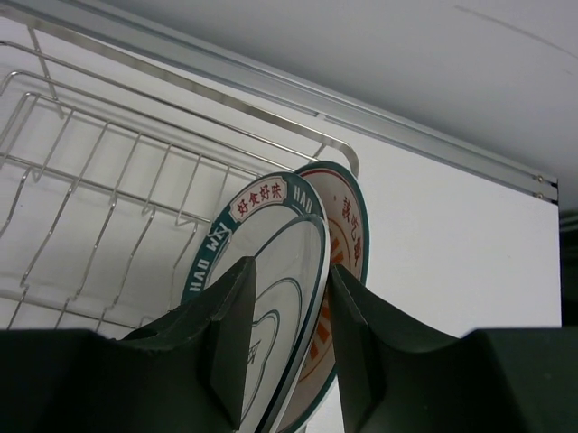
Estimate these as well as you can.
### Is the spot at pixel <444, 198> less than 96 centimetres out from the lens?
yes

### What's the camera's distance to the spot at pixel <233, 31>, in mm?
It's 408 millimetres away.

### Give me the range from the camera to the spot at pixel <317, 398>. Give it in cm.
Maybe 17.0 centimetres.

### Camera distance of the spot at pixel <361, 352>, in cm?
Its depth is about 7.6 centimetres.

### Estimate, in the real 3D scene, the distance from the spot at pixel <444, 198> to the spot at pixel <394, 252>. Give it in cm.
Looks like 11.1 centimetres.

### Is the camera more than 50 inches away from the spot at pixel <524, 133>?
no

